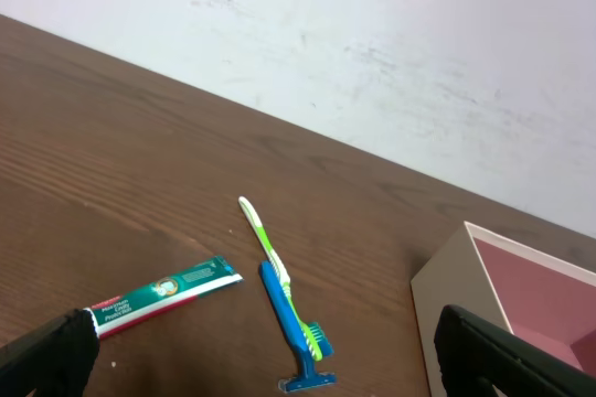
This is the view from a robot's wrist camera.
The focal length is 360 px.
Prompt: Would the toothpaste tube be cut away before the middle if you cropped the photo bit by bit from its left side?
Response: yes

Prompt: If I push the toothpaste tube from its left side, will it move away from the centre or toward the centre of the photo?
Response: toward the centre

